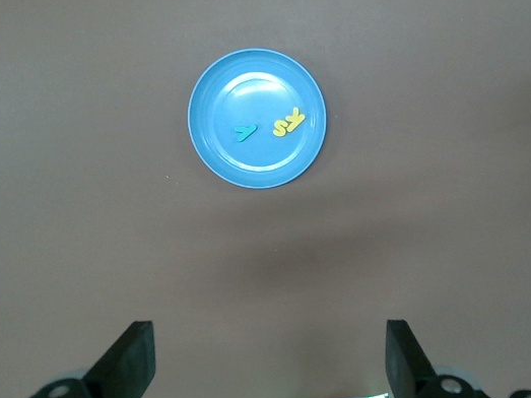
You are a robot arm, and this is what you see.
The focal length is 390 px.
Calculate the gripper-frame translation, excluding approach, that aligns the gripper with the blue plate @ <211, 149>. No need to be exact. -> 12 centimeters left / 7 centimeters up
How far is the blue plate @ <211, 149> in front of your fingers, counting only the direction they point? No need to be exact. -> ~42 centimeters
